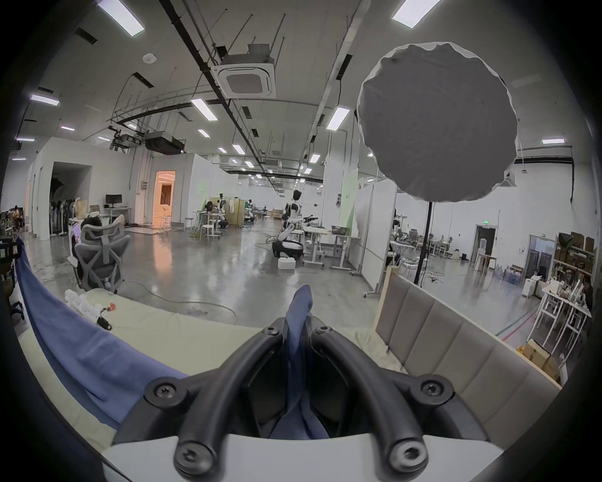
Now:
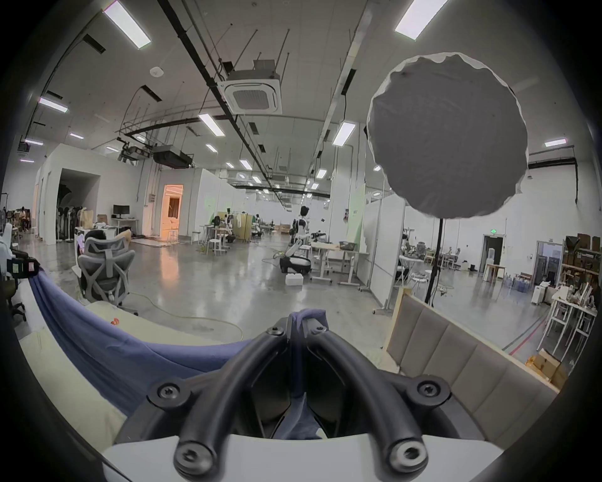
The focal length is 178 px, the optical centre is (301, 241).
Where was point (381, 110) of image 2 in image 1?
[371, 94]
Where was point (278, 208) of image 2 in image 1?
[271, 193]
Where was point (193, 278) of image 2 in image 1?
[187, 264]
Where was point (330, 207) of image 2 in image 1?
[323, 192]
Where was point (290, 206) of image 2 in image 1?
[283, 191]
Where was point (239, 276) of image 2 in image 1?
[232, 260]
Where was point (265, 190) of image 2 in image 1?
[258, 175]
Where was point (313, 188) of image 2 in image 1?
[306, 172]
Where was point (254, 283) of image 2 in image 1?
[247, 268]
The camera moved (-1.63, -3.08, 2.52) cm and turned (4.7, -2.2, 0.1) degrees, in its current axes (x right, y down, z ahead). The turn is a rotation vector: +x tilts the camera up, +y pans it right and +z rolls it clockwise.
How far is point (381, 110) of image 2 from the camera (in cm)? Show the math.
In image 1: (371, 94)
Lens distortion: too large to triangulate
Depth ≈ 57.8 cm
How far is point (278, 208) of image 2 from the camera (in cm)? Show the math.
In image 1: (271, 193)
Lens distortion: small
Corrected for the turn = (271, 193) rotated by (-4.7, 2.2, -0.1) degrees = (278, 209)
Disparity in y = 209 - 208 = 1 px, too small to triangulate
Depth ≈ 687.3 cm
